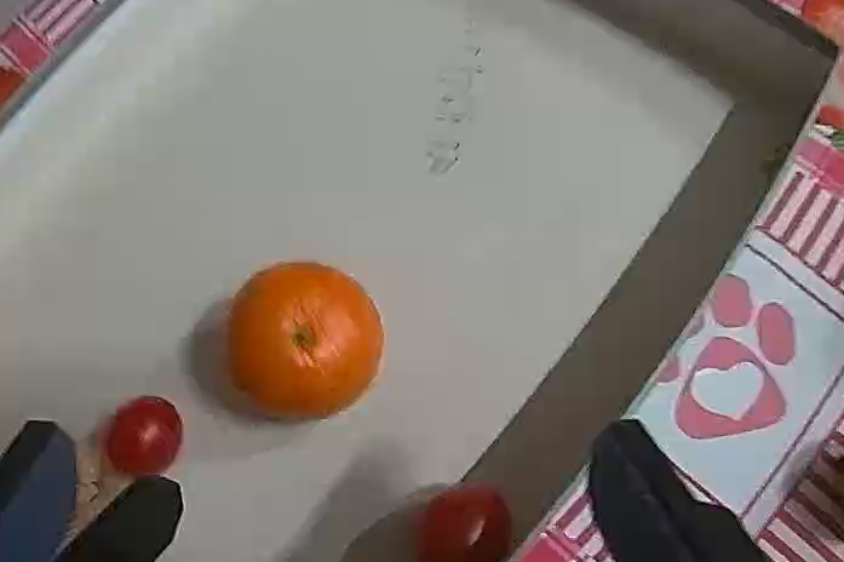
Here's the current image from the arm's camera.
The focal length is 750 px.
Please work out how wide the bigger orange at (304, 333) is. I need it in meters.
I'd estimate 0.038 meters.
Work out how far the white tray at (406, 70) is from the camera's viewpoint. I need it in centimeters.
The white tray at (406, 70) sits about 23.2 centimeters away.
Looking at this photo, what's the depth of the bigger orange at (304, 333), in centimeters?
17.3 centimeters from the camera.
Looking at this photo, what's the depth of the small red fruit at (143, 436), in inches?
About 7.5 inches.
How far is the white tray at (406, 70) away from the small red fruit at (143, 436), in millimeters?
About 136 millimeters apart.
